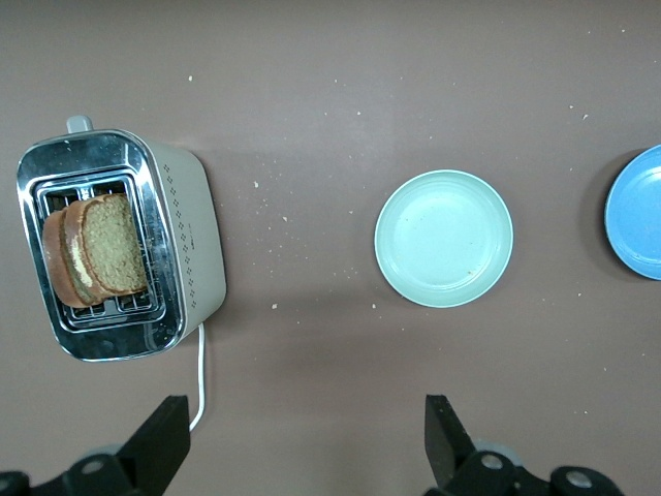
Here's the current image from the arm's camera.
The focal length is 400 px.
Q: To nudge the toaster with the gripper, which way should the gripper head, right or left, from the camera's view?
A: Left.
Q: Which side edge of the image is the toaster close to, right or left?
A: Left.
